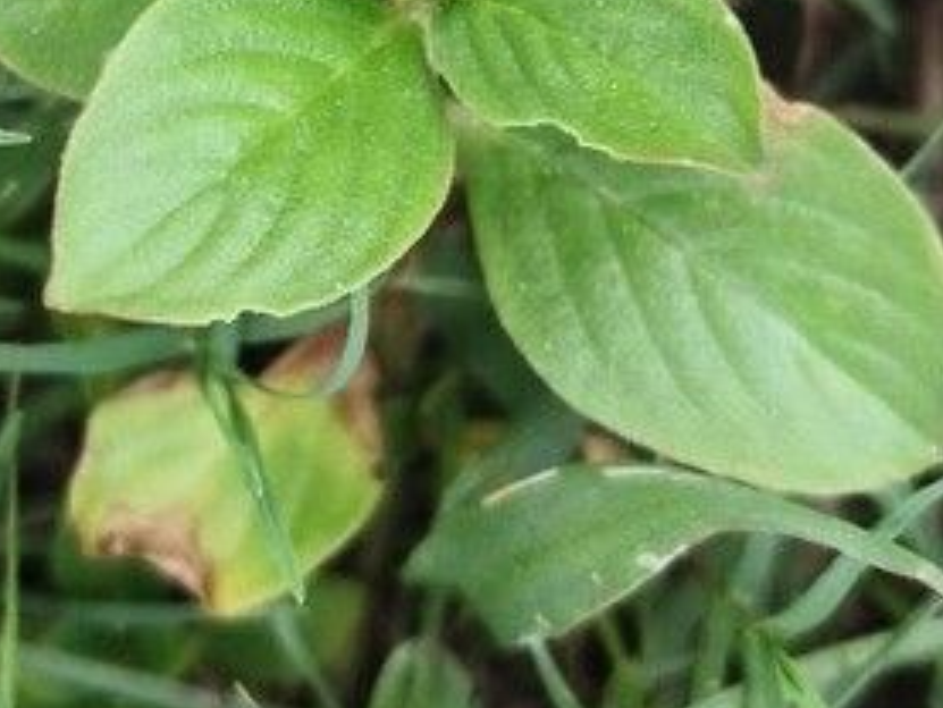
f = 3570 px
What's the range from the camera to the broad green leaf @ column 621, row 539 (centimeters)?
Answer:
roughly 26 cm
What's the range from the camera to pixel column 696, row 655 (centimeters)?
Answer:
roughly 28 cm
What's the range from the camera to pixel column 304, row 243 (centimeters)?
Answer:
roughly 24 cm
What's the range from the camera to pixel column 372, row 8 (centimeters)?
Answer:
roughly 25 cm
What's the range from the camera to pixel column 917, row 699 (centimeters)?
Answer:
roughly 29 cm
